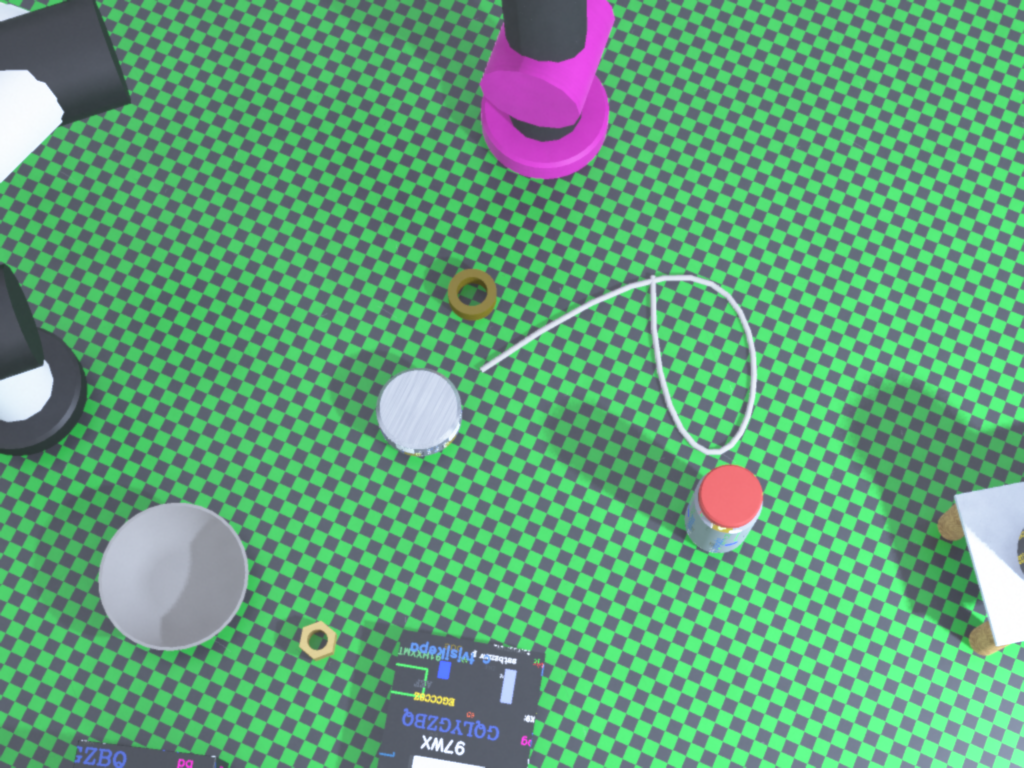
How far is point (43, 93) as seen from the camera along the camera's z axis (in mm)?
1418

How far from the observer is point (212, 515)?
1641mm

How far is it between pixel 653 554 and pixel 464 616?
0.645 ft

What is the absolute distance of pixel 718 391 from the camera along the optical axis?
1.718m

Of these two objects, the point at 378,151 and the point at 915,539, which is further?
the point at 378,151

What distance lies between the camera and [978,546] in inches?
62.31

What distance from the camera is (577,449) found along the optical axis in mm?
1700

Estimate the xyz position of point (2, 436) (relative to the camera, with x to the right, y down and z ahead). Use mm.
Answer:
(-504, 52, 1667)

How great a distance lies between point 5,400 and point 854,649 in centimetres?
85.3

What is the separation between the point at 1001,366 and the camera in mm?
1727

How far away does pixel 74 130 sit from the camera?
180.5 centimetres

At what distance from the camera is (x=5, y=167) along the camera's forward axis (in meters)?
1.408

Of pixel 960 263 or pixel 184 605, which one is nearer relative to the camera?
pixel 184 605

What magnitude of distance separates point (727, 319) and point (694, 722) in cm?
41.4

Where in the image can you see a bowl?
(173,576)

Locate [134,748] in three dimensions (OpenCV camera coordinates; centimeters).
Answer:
(-34.4, 33.2, 153.6)

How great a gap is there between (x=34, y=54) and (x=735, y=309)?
73.9cm
